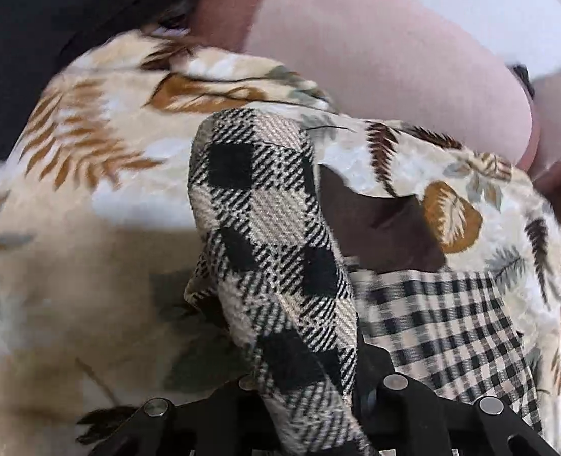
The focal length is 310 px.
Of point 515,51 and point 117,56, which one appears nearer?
point 117,56

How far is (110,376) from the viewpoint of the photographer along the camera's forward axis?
6.57 inches

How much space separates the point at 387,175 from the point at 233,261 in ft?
1.247

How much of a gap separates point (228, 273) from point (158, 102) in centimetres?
30.6

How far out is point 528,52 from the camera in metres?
0.578

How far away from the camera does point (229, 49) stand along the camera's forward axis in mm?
388

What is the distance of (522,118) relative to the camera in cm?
51.0

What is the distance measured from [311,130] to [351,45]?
0.510ft

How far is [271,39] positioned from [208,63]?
105mm

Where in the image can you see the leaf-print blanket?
[48, 256]

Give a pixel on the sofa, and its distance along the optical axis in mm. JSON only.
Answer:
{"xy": [377, 54], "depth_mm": 410}

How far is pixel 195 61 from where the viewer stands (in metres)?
0.331

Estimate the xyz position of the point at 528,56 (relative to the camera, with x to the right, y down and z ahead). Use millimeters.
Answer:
(693, -521, 587)

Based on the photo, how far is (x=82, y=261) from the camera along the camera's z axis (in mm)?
198

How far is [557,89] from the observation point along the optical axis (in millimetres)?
582

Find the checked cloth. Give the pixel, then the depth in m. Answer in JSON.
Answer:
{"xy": [453, 332], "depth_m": 0.261}

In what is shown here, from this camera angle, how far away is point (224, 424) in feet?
0.210

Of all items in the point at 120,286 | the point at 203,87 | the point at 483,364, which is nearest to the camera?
the point at 120,286

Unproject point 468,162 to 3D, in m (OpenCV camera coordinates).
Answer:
(0.354, -0.130, 0.508)

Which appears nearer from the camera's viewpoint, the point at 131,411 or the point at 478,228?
the point at 131,411
